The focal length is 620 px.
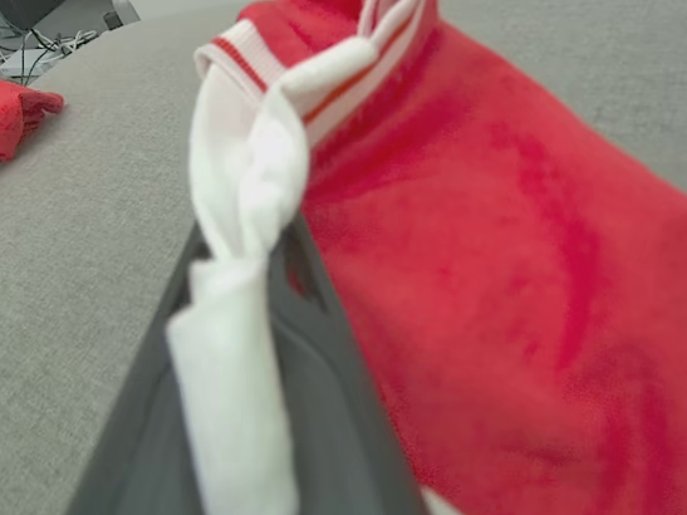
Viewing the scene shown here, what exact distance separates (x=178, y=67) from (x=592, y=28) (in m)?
0.255

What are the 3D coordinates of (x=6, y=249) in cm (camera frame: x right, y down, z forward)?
(-17.1, -0.3, 29.7)

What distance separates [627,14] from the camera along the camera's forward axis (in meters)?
0.291

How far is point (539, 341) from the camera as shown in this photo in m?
0.156

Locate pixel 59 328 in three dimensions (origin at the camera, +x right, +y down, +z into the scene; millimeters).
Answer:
(-116, 29, 243)

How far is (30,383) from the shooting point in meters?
0.228

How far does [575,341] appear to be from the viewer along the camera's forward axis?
15.6 cm

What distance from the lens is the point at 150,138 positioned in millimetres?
337

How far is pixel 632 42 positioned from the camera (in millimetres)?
272

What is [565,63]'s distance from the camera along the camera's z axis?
0.910 ft

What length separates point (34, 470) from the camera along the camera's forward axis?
0.202 m

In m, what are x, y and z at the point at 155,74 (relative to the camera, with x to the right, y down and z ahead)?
(-0.130, -0.127, 0.406)

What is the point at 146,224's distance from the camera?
0.275 metres
